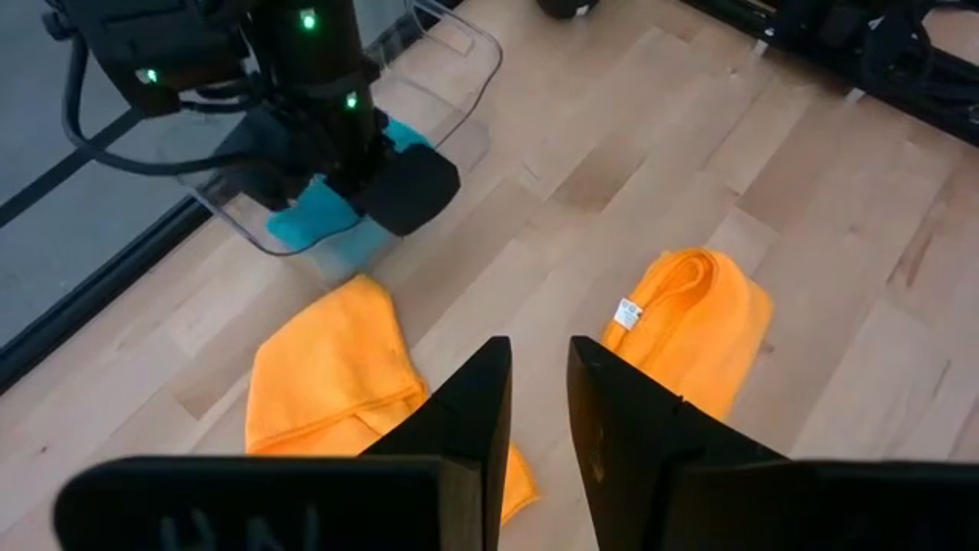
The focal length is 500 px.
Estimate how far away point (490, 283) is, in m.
0.441
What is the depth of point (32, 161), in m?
1.647
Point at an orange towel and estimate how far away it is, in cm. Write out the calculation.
Location: (338, 384)
Opposite edges: (246, 442), (399, 333)
Span in pixels = √((399 − 246)² + (442 − 333)²) = 188 px
Actual span ≈ 13.7 cm
Distance from the camera = focal length × actual span / span in pixels = 500 × 13.7 / 188 = 36.4 cm
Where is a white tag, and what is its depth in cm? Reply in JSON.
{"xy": [627, 314], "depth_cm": 39.6}
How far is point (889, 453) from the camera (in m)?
0.376
